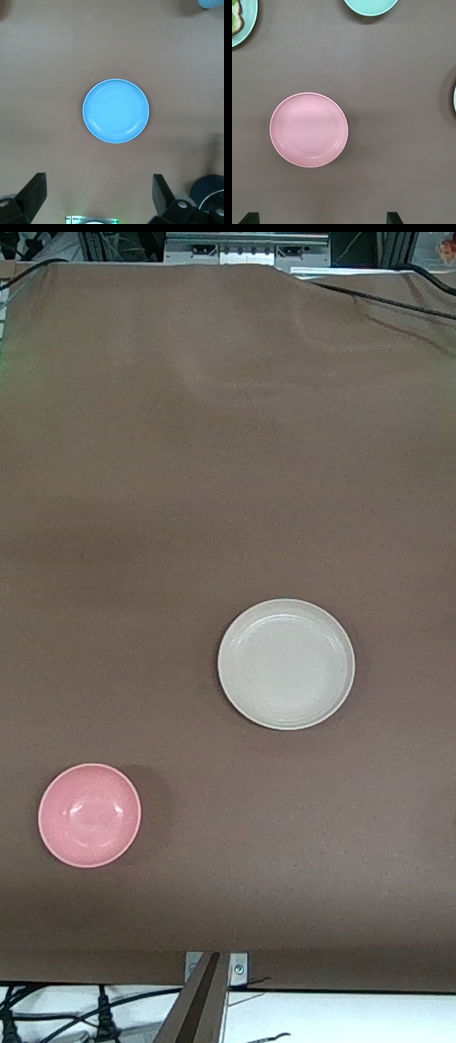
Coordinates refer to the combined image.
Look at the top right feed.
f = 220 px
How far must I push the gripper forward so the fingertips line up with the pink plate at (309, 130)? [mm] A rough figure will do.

410 mm.

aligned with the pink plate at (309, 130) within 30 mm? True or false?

False.

